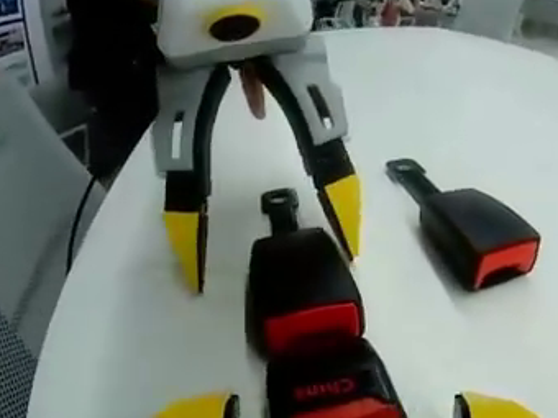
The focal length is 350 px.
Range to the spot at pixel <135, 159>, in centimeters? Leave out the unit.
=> 44.2
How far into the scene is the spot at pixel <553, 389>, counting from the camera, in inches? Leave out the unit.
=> 4.3
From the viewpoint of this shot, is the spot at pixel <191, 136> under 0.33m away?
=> yes
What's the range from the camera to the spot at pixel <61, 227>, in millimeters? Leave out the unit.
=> 301
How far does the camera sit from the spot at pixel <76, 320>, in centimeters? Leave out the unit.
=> 20.6
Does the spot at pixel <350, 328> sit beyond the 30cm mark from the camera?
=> no
